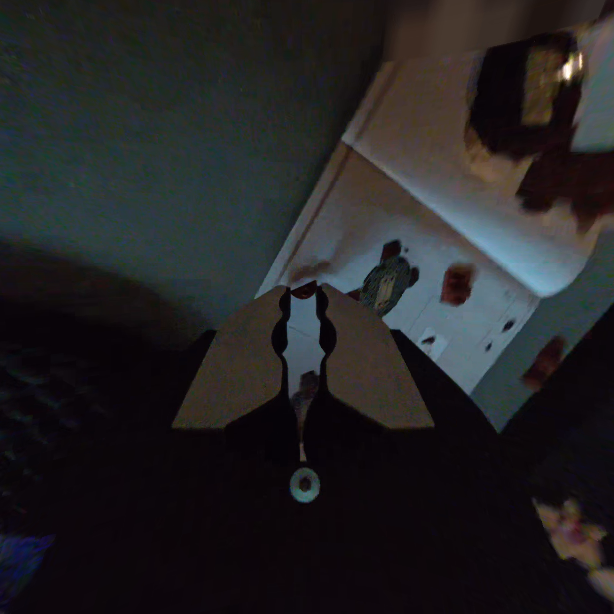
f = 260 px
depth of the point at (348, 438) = 73 millimeters
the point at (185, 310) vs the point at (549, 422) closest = the point at (185, 310)
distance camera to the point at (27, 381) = 123 millimeters
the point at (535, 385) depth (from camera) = 203 millimeters
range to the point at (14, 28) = 101 millimeters
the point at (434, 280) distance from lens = 166 millimeters
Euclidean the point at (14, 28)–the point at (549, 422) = 364 millimeters
